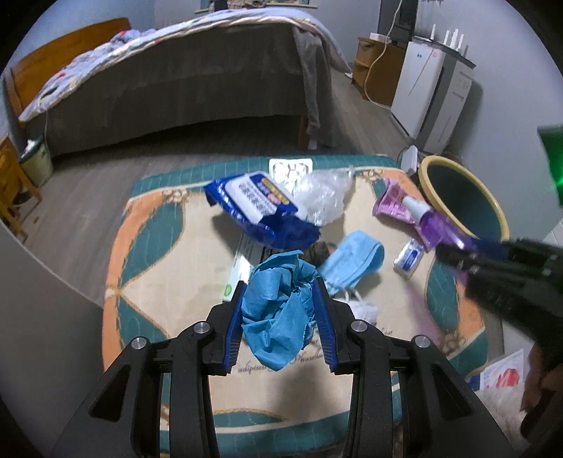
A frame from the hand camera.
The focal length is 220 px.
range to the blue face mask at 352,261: 232 millimetres.
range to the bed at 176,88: 587 millimetres.
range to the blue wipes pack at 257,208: 231 millimetres.
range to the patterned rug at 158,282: 229 millimetres.
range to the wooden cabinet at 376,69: 1085 millimetres.
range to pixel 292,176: 315 millimetres.
